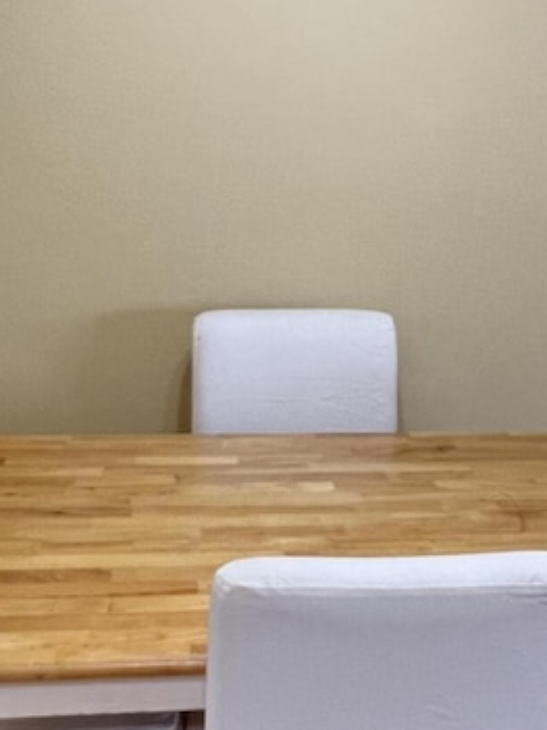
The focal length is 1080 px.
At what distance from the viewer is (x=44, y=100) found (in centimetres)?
229

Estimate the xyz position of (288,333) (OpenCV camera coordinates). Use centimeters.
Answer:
(3, -6, 222)

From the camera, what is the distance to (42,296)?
240 centimetres

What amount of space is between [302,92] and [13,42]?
2.00 feet

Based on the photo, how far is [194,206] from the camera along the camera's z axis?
7.76 ft

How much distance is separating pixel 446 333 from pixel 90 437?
0.88 m

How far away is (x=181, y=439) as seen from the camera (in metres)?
2.05

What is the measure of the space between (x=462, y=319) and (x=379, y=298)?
0.66 feet

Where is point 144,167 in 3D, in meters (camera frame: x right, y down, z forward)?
(-0.28, -0.43, 2.34)

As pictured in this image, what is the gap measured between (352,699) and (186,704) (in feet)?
0.89

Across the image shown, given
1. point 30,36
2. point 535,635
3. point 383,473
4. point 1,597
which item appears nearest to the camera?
point 535,635

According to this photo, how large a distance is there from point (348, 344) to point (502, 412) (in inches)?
20.6

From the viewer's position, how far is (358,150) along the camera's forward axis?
236cm

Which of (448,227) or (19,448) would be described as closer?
(19,448)

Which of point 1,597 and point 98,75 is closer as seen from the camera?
point 1,597

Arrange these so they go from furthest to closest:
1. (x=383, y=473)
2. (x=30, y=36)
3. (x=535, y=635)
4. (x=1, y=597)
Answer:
(x=30, y=36), (x=383, y=473), (x=1, y=597), (x=535, y=635)

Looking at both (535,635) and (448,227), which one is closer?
(535,635)

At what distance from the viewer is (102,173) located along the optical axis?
234 cm

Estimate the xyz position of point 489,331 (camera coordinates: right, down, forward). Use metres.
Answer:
(0.50, -0.08, 2.48)

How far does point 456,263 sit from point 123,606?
1.30 metres

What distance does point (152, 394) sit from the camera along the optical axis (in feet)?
8.09

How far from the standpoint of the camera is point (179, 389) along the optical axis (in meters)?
2.47

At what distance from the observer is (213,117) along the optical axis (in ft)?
7.63
